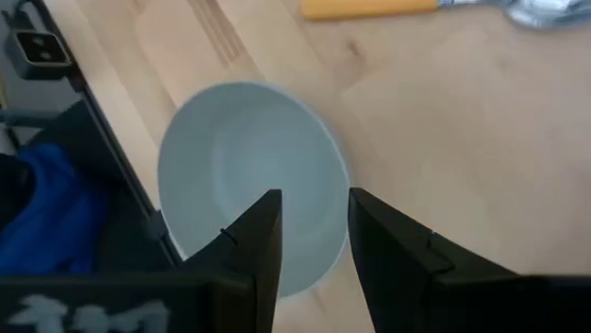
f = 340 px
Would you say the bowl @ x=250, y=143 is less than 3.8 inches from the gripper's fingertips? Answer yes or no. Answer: No.
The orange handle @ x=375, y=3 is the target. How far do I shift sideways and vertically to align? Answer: 2.1 inches to the right / 2.5 inches up.
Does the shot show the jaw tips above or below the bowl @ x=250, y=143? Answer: Below.
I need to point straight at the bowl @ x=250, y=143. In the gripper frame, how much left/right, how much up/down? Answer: 1.5 inches to the left / 1.8 inches down.
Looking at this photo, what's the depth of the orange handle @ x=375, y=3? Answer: 9.1 inches.
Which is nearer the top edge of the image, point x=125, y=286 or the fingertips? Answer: The fingertips.
